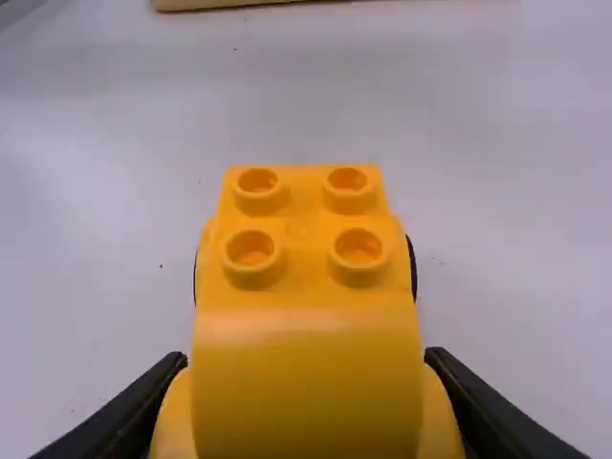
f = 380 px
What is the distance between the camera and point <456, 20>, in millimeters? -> approximately 302 mm
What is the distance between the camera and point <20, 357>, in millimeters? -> approximately 121 mm
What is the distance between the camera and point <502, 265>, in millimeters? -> approximately 132 mm
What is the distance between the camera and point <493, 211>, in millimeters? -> approximately 151 mm
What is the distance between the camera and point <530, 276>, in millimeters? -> approximately 128 mm
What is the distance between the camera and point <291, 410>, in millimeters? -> approximately 60 mm
